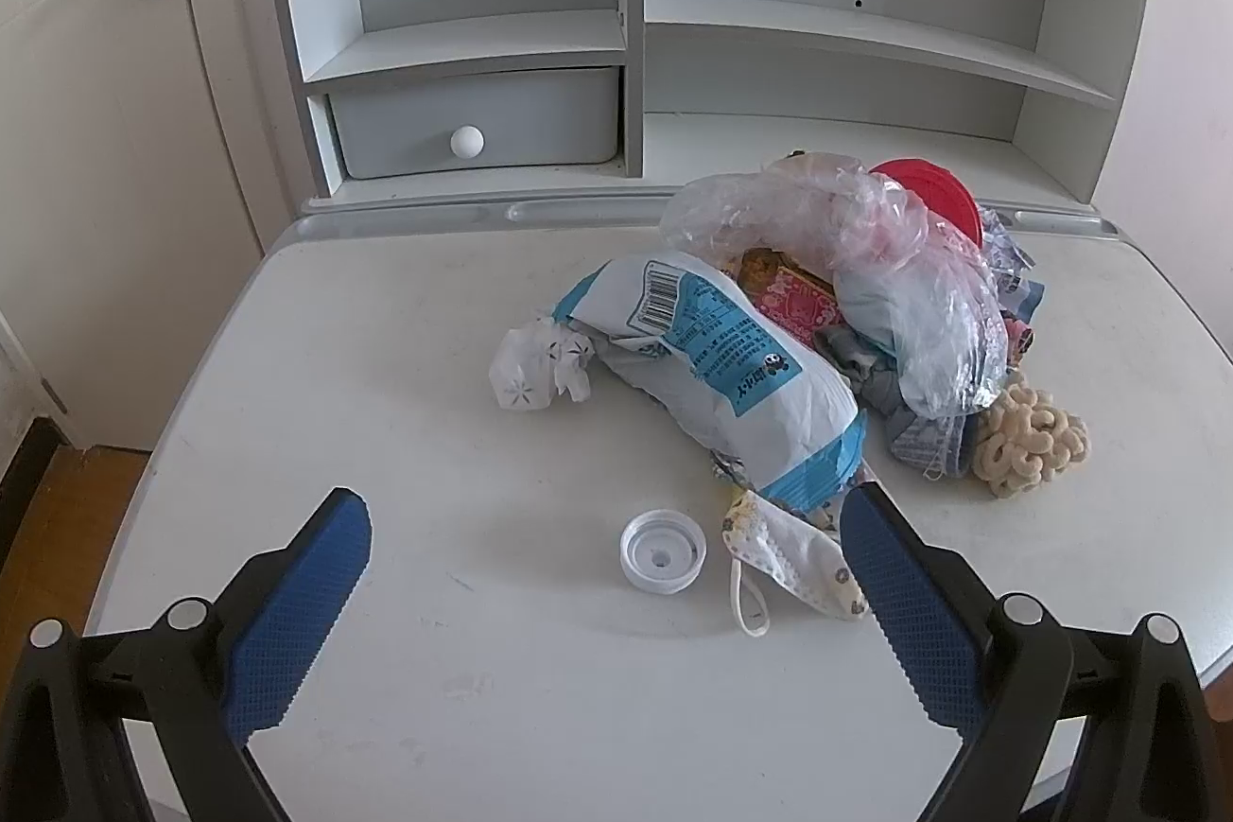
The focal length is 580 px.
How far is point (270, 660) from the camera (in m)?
0.064
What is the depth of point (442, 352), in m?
0.303
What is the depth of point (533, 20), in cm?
45.3
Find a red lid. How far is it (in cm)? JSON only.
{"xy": [933, 192], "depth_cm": 26.3}
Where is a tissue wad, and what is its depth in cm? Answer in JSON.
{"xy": [536, 367], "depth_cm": 25.3}
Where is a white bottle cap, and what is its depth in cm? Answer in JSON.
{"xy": [664, 552], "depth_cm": 20.7}
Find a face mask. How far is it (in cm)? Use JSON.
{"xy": [796, 552], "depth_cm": 19.0}
